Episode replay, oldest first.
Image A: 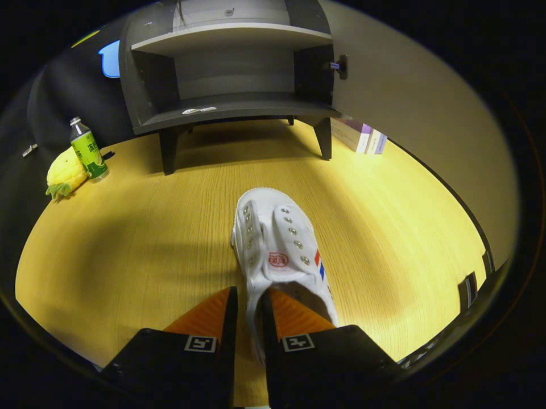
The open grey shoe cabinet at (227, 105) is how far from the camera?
20 cm
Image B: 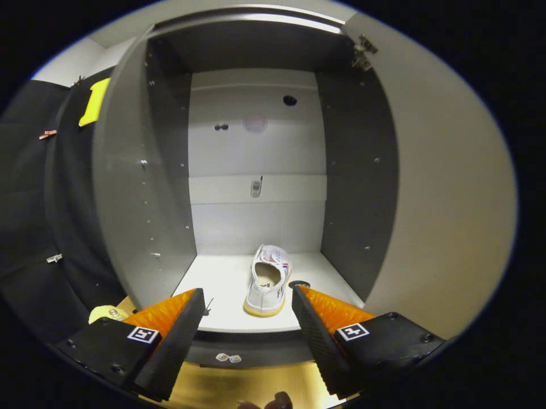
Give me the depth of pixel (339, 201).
41 cm
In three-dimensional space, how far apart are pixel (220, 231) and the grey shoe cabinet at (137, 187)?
29 cm
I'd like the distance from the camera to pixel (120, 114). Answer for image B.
14 cm
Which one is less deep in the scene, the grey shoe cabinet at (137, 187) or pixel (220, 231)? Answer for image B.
the grey shoe cabinet at (137, 187)
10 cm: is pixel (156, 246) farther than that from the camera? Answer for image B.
yes
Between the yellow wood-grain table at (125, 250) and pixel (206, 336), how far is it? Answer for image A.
15 cm
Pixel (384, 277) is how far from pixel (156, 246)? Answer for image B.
38 cm
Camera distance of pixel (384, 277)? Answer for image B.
24 cm
